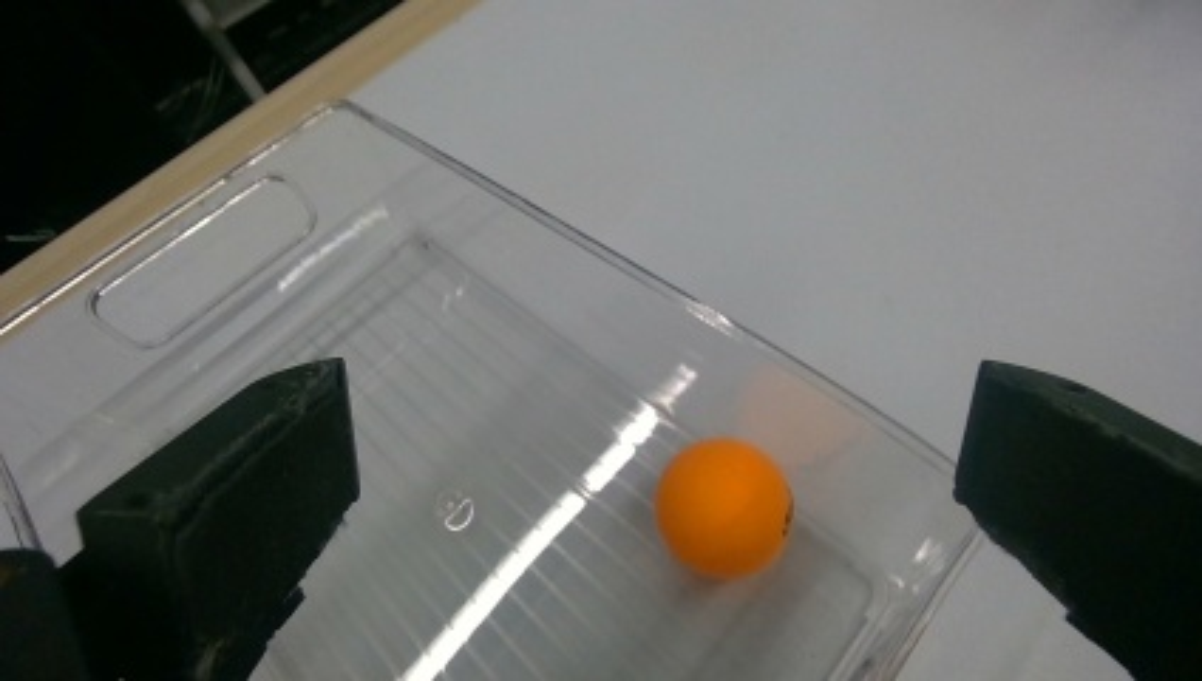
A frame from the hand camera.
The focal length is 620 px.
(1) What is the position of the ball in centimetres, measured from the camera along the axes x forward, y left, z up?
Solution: (16.8, -3.4, -4.5)
